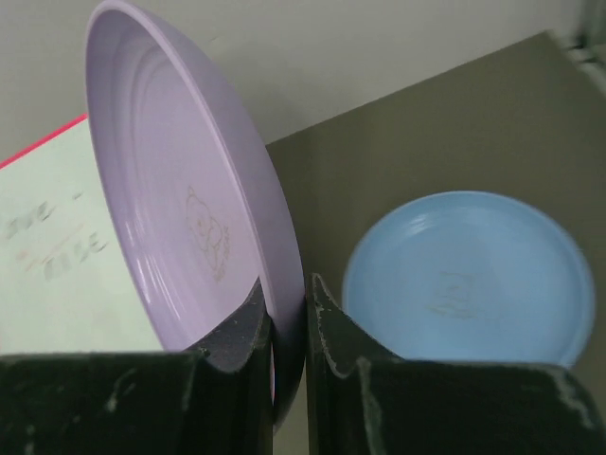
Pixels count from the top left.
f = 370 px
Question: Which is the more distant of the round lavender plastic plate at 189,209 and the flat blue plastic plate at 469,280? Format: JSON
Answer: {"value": "flat blue plastic plate"}

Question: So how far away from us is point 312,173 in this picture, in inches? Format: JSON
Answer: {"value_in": 19.8}

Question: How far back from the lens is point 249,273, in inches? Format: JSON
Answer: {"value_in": 6.6}

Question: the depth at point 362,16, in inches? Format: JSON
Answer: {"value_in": 16.9}

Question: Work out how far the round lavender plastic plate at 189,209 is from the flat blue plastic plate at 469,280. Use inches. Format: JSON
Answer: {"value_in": 10.0}

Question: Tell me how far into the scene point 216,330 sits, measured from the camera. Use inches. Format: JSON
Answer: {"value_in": 3.5}

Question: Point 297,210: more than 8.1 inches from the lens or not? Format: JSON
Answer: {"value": true}

